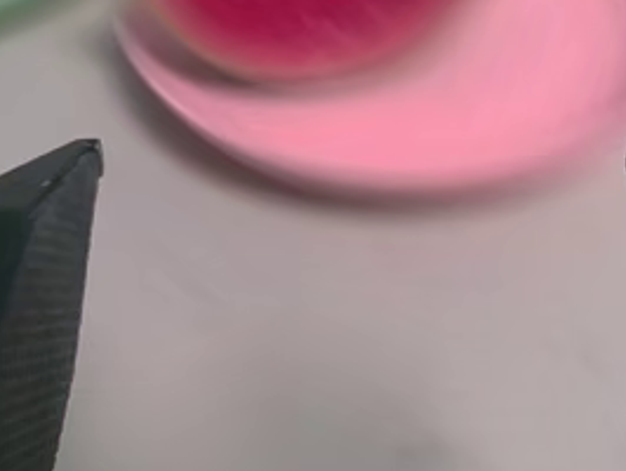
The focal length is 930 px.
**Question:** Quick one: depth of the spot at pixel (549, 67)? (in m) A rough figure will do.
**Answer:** Relative to the camera, the spot at pixel (549, 67) sits at a depth of 0.31 metres.

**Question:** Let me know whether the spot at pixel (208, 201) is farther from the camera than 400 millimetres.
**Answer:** No.

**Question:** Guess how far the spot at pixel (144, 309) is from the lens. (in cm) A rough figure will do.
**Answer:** In camera coordinates, the spot at pixel (144, 309) has a depth of 25 centimetres.

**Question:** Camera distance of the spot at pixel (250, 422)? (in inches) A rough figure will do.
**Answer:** The distance from the camera to the spot at pixel (250, 422) is 9 inches.

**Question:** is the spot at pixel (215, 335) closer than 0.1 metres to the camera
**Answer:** No.

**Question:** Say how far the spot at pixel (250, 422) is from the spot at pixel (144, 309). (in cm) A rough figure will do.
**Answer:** distance from the spot at pixel (250, 422) to the spot at pixel (144, 309) is roughly 4 centimetres

